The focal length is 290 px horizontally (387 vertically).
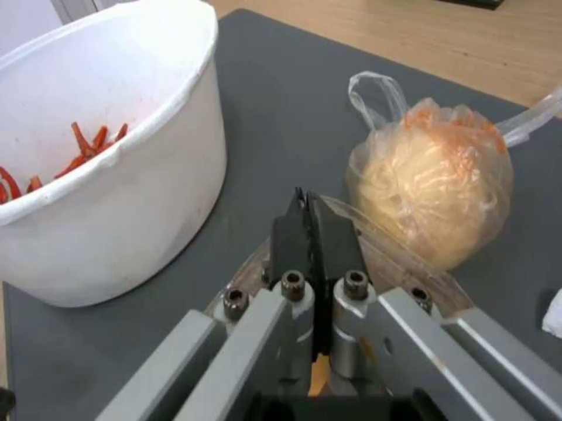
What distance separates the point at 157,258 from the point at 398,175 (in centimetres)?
16.8

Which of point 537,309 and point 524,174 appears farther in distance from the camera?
point 524,174

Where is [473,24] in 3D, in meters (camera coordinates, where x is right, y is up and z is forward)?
(0.234, 0.169, 0.343)

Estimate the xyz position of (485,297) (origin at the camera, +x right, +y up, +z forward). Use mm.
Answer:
(118, -39, 163)

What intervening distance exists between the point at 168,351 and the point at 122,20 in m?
0.312

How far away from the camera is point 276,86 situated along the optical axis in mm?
338

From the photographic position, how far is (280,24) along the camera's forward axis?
17.24 inches

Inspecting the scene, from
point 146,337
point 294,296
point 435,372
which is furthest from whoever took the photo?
point 146,337

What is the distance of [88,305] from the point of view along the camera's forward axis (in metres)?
0.211

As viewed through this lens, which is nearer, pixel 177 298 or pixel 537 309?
pixel 537 309

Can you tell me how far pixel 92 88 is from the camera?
0.305 metres

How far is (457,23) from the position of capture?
35.2 centimetres

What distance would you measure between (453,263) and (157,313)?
19.2 centimetres

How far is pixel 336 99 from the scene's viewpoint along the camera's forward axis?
30.0 centimetres

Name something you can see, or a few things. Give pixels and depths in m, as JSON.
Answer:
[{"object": "beige ball", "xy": [430, 181], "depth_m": 0.154}]

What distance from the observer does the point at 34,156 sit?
273mm

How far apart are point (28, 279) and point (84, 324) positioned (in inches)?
1.74

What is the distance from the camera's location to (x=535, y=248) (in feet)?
0.571
